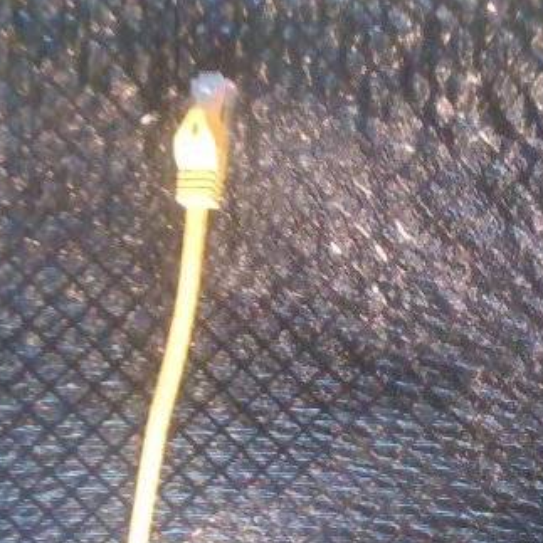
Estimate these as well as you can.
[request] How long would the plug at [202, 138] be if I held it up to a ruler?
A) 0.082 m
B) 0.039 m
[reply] B) 0.039 m
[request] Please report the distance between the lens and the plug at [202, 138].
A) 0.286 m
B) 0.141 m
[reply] A) 0.286 m
